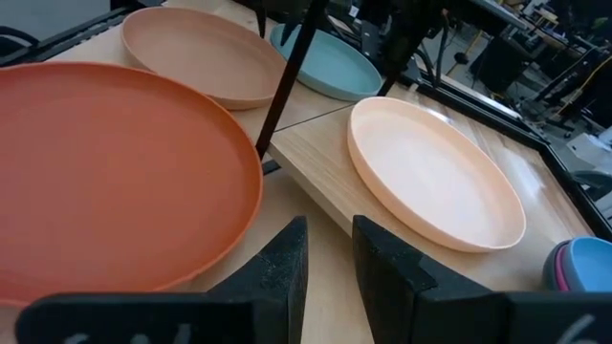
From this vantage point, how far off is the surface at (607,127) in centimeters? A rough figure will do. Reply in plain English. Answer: 324 cm from the camera.
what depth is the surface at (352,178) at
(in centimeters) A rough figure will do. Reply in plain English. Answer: 25 cm or so.
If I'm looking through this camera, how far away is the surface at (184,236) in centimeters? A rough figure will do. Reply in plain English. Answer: It's about 20 cm away.
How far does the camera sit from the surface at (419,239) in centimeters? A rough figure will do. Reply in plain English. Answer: Estimated at 24 cm.
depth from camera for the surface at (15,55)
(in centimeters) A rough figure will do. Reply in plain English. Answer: Roughly 25 cm from the viewpoint.
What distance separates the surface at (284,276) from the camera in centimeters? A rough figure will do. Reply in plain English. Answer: 6 cm or so.
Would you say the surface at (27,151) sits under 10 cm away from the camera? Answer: No.
